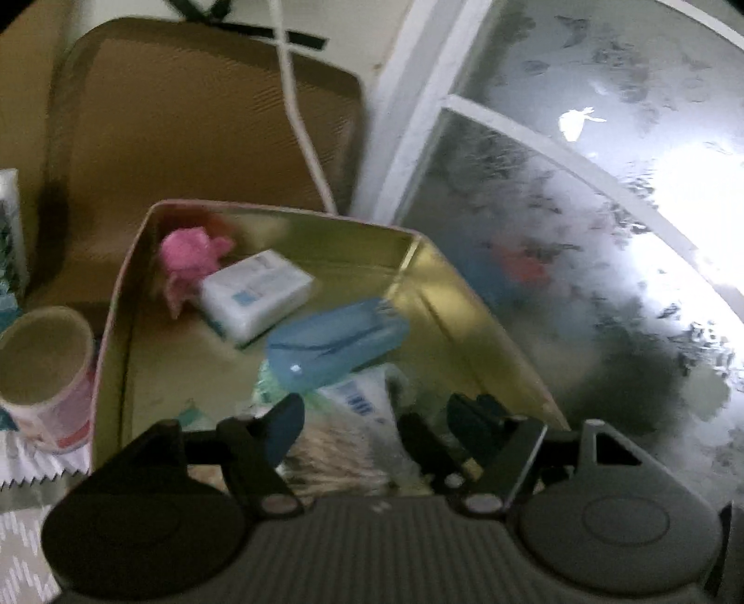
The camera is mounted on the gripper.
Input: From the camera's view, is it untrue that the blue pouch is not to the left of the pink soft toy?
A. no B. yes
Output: A
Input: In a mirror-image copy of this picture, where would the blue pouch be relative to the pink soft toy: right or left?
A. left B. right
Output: A
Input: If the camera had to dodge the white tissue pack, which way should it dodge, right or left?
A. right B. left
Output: A
